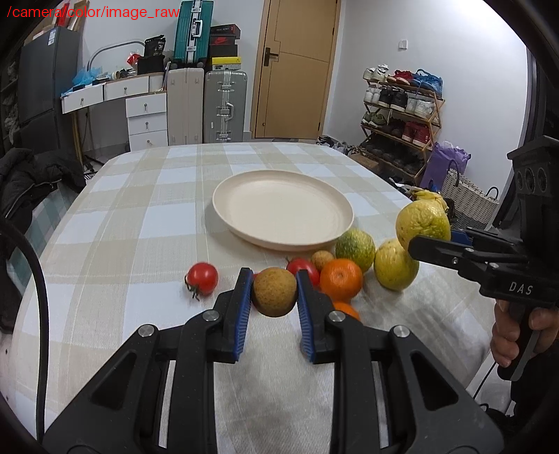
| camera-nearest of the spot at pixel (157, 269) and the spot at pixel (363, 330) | The spot at pixel (363, 330). |
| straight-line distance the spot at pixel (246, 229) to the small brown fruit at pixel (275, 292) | 0.211 m. |
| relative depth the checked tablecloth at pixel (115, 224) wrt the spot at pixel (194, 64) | -1.166 m. |
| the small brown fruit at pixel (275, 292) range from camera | 0.104 m. |
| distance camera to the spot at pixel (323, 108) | 2.405 m. |
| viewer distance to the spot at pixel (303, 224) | 0.339 m. |
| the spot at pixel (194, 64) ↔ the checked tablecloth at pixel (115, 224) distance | 1.866 m. |
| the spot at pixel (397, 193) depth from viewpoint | 0.519 m. |
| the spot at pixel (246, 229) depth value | 0.310 m. |
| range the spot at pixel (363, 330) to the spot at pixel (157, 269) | 0.244 m. |
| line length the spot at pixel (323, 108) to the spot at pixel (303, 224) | 2.568 m. |
